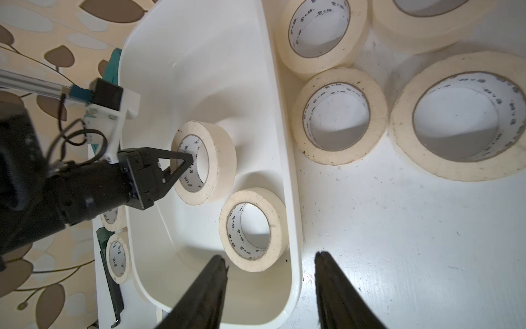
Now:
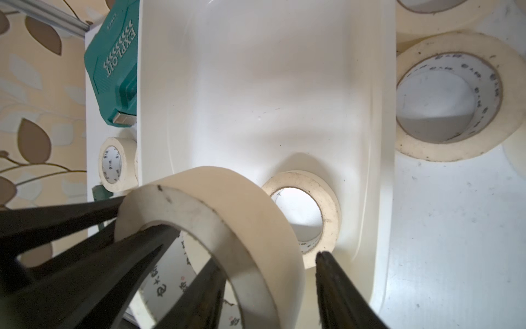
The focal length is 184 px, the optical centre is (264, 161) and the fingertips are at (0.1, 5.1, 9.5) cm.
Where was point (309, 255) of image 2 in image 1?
[262, 259]
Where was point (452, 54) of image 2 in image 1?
[335, 83]
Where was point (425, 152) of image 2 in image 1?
[330, 159]
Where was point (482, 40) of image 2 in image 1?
[350, 72]
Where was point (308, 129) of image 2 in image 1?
[253, 152]
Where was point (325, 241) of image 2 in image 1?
[273, 244]
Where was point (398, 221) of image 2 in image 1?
[333, 218]
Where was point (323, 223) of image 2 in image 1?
[270, 228]
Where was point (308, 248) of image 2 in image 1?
[261, 253]
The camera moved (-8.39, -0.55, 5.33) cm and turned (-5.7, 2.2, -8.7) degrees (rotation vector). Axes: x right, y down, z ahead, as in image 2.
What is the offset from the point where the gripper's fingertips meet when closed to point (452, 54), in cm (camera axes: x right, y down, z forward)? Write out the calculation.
Match in image 1: (335, 83)
Lens distortion: small
Without the rotation = (335, 83) rotated by (5.7, -2.2, 8.7) degrees = (343, 74)
Parallax in x = 343 − 452 = -109 px
Pixels from centre = 343 − 264 = 79 px
Depth = (focal length × move right − pixels from centre × move ahead) / parallax = (184 × (-8.39) − 79 × 5.33) / (-109) = (-1543.76 − 421.07) / (-109) = -1964.83 / (-109) = 18.0 cm
Right of the camera ≈ 18.5 cm
Down from the camera ≈ -9.8 cm
Offset = (right, down, depth) − fingertips = (18.5, -9.8, 18.0) − (0.1, 5.1, 9.5) = (18.4, -14.9, 8.5) cm
Between the fingers? no
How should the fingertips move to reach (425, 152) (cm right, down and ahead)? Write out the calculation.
Match in image 1: (330, 159)
Lens distortion: small
Without the rotation = (330, 159) rotated by (5.7, -2.2, 8.7) degrees = (323, 150)
Parallax in x = 323 − 425 = -102 px
Pixels from centre = 323 − 264 = 59 px
Depth = (focal length × move right − pixels from centre × move ahead) / parallax = (184 × (-8.39) − 59 × 5.33) / (-102) = (-1543.76 − 314.47) / (-102) = -1858.23 / (-102) = 18.2 cm
Right of the camera = (x − centre x) × depth / focal length = (425 − 264) × 18.2 / 184 = 15.9 cm
Down from the camera = (y − centre y) × depth / focal length = (152 − 161) × 18.2 / 184 = -0.9 cm
Offset = (right, down, depth) − fingertips = (15.9, -0.9, 18.2) − (0.1, 5.1, 9.5) = (15.8, -6.0, 8.7) cm
Between the fingers? no
